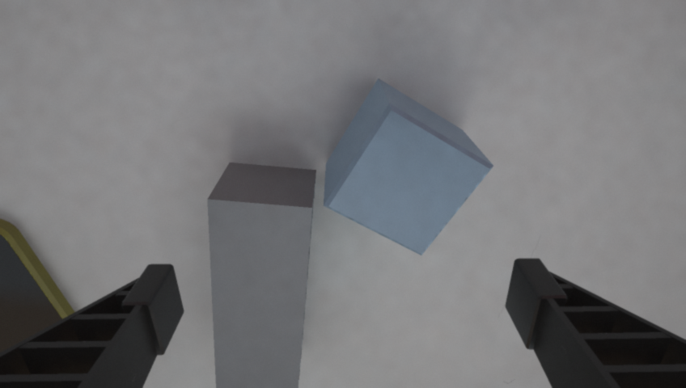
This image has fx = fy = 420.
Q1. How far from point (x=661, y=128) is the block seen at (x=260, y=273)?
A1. 18.1 cm

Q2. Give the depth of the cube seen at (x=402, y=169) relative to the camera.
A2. 14.2 cm

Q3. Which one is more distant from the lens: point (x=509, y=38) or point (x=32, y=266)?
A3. Point (x=32, y=266)

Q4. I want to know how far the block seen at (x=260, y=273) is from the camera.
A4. 16.8 cm

